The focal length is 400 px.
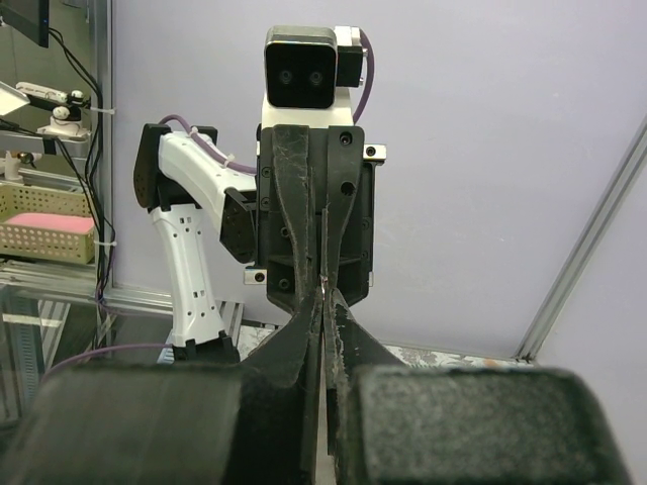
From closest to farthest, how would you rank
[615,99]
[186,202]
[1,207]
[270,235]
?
[270,235]
[186,202]
[615,99]
[1,207]

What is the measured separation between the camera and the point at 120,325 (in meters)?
0.787

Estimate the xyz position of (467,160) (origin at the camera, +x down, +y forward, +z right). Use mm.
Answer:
(-175, 793, 282)

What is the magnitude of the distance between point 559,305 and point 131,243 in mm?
977

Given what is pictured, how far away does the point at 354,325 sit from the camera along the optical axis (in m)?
0.105

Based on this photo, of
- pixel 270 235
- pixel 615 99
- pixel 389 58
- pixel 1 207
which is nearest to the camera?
pixel 270 235

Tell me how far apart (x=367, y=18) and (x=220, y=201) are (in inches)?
18.88

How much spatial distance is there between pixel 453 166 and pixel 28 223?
3.011ft

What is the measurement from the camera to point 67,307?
87.1 cm

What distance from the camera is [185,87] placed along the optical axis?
69.3 cm

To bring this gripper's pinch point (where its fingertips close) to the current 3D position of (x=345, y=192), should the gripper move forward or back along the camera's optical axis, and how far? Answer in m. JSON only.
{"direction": "forward", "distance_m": 0.066}

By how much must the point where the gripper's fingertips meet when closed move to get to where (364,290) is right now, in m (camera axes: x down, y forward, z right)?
(0.007, 0.088, 0.023)

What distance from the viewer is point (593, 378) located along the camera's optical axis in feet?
2.685

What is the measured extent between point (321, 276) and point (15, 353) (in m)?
1.079

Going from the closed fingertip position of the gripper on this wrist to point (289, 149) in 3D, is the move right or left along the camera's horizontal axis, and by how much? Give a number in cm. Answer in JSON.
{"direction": "left", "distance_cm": 2.0}

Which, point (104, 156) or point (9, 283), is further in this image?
point (9, 283)

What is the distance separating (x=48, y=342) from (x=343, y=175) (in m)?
1.019

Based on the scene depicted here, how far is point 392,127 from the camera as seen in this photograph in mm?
755

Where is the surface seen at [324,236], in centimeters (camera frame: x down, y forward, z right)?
(-0.5, 18.7, -0.1)

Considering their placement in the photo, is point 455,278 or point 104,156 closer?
point 104,156

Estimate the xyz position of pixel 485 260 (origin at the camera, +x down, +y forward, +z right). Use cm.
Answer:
(3.0, 89.6, 36.0)

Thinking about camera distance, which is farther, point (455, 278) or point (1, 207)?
point (1, 207)

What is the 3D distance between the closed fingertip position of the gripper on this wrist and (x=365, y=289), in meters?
0.092

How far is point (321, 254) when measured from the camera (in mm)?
182

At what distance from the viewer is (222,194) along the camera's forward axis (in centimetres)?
38.9

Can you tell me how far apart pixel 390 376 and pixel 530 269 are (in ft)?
3.272

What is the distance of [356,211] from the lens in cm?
23.2
